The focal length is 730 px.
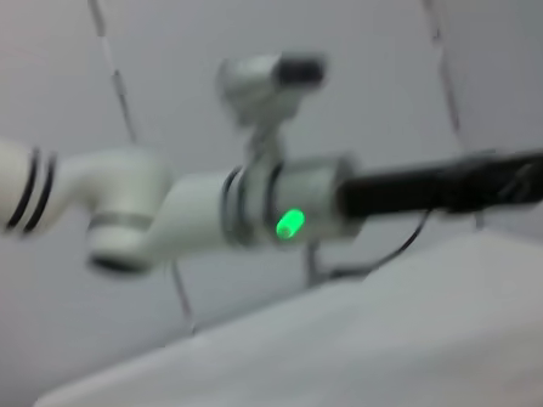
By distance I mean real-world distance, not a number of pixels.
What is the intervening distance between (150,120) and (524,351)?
0.498 metres

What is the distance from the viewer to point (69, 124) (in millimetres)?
866

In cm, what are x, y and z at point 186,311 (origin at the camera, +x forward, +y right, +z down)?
(93.6, -10.7, 13.6)

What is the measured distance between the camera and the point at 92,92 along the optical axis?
867 mm

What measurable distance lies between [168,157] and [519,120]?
0.418 m

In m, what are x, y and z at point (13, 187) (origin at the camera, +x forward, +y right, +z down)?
(0.578, -0.199, -0.013)

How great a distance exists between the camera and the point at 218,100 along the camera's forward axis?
0.907 m

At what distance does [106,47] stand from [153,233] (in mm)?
364

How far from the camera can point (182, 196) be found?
0.578 m

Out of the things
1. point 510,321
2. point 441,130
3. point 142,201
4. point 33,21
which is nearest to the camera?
point 142,201

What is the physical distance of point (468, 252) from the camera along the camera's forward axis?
3.102ft

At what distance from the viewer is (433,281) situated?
2.872 ft

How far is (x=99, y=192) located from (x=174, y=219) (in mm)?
70

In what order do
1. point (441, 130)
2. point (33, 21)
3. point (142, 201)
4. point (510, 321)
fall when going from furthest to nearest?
point (441, 130) > point (33, 21) > point (510, 321) > point (142, 201)

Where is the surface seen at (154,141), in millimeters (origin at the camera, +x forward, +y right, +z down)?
(895, -142, -75)

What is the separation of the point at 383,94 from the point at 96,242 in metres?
0.506

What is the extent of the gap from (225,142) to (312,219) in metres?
0.415

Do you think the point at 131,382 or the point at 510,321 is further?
the point at 131,382

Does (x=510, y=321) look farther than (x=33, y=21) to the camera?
No

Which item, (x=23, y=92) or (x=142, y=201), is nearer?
(x=142, y=201)

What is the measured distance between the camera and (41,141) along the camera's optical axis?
860mm

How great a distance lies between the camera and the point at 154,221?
583 mm

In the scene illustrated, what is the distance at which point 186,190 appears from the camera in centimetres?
58.1
